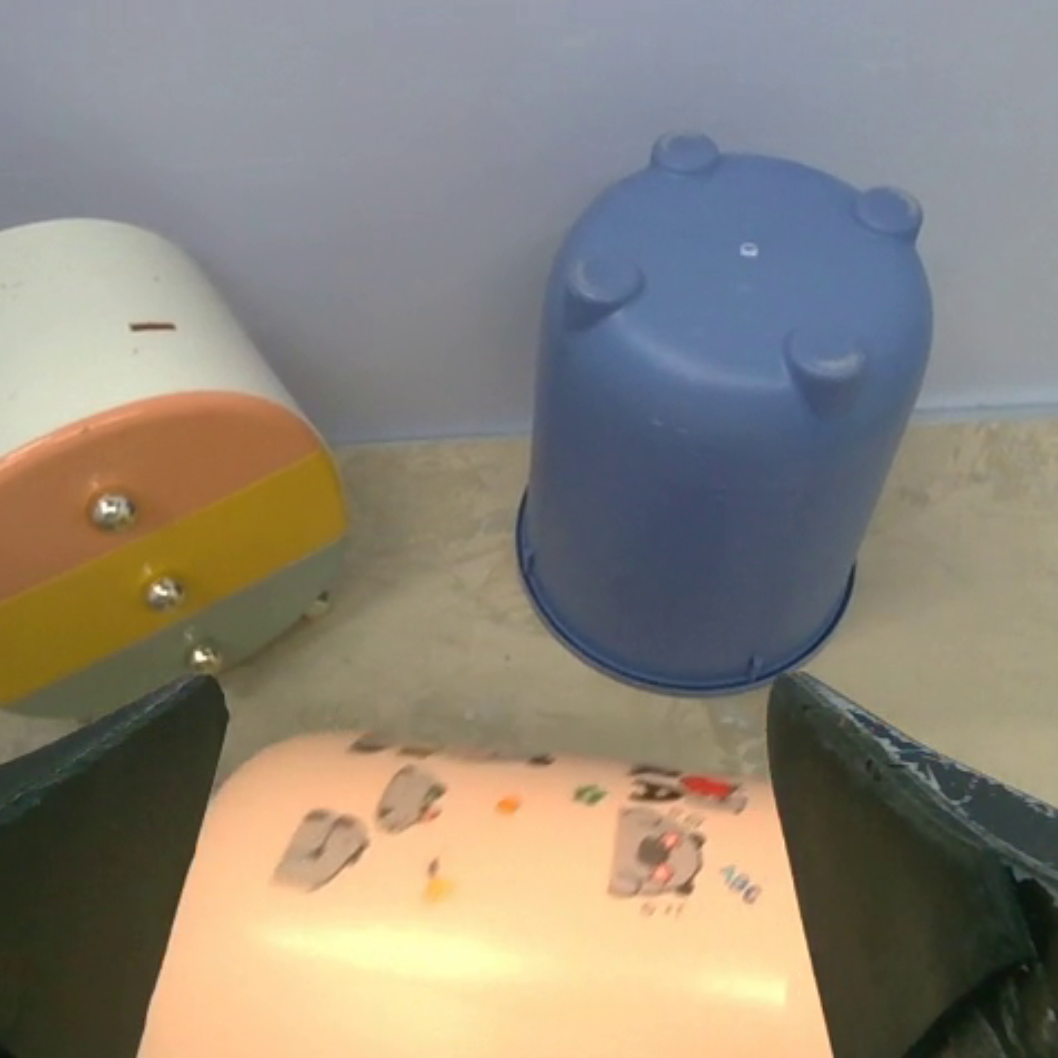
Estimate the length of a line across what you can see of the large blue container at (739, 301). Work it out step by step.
Physical size ~ 32.7 cm
Edges: (637, 683), (783, 160)
Size in the image = sqrt((783 - 637)**2 + (683 - 160)**2) = 543 px
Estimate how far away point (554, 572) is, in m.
0.61
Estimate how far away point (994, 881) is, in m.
0.08
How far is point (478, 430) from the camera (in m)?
0.76
